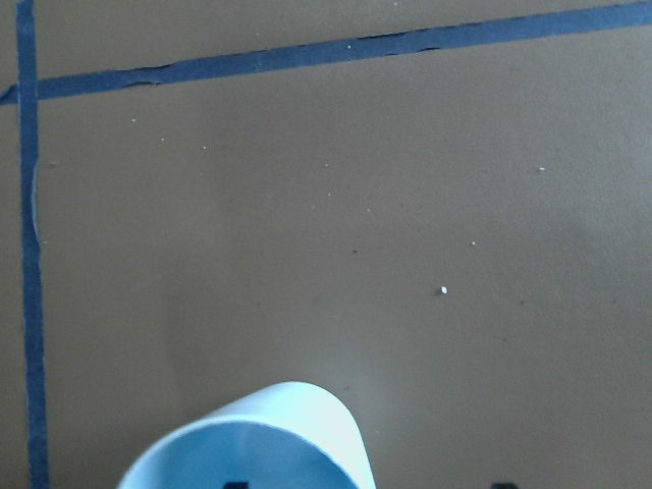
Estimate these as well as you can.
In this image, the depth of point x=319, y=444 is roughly 124 mm.
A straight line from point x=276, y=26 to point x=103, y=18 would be 85 mm long.
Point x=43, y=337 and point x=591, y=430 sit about 244 mm from each other.
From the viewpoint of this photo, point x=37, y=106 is 225 mm away.
